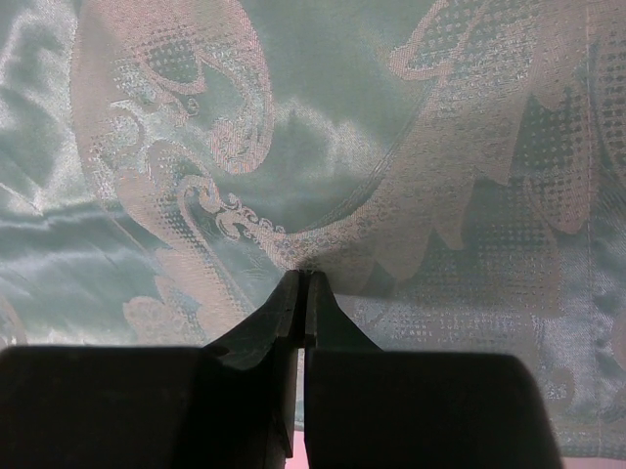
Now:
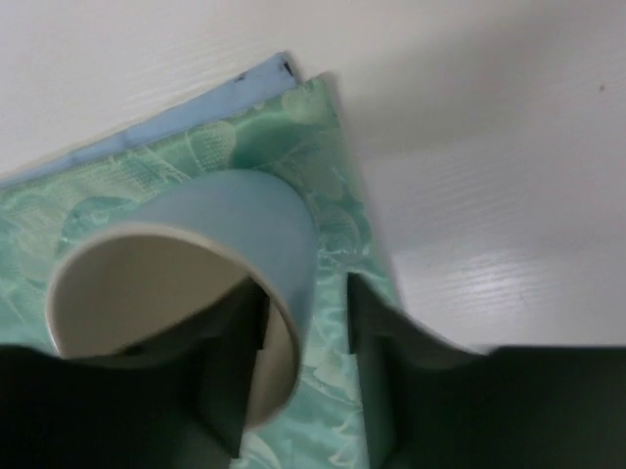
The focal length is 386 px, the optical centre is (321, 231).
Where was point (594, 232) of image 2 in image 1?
out of view
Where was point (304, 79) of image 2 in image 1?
out of view
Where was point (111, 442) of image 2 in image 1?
on the gripper
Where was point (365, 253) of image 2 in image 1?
out of view
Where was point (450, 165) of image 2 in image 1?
out of view
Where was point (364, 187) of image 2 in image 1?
out of view
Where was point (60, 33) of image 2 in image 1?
out of view
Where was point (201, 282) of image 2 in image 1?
out of view
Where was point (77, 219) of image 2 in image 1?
out of view
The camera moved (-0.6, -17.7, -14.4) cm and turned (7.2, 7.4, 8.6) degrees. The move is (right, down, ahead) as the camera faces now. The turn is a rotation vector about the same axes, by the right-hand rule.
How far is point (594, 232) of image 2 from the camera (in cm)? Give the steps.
In image 1: out of view, so can't triangulate
Depth ≈ 19.1 cm
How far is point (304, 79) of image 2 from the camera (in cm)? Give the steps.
In image 1: out of view, so can't triangulate
Depth ≈ 17.9 cm
